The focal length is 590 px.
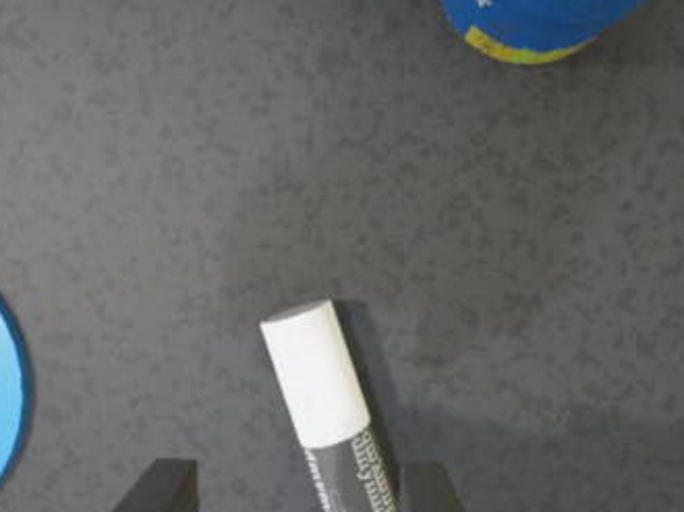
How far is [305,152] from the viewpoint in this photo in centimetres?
17.6

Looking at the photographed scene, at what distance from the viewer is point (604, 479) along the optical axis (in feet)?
0.60

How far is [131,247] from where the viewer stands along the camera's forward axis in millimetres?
179

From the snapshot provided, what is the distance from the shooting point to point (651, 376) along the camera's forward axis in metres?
0.18

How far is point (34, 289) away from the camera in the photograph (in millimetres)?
180

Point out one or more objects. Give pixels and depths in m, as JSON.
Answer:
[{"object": "battery", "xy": [334, 430], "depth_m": 0.161}]

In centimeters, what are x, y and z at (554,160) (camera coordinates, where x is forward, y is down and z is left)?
(17.5, -2.9, -6.3)

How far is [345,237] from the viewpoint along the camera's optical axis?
0.583 feet

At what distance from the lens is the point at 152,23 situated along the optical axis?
0.17m

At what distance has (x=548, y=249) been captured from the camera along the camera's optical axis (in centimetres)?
17.7
